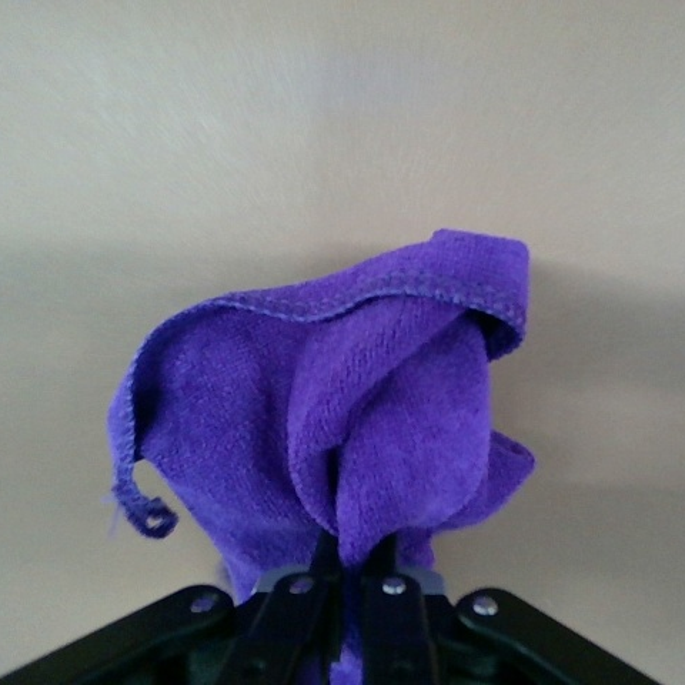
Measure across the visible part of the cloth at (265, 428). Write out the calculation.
Actual span ≈ 10.7 cm
Opposite edges: (112, 456), (489, 388)
Apparent span = √((489 - 112)² + (456 - 388)²) = 383 px
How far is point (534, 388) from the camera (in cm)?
20.5
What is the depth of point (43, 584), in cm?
24.2
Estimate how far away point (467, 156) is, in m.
0.189
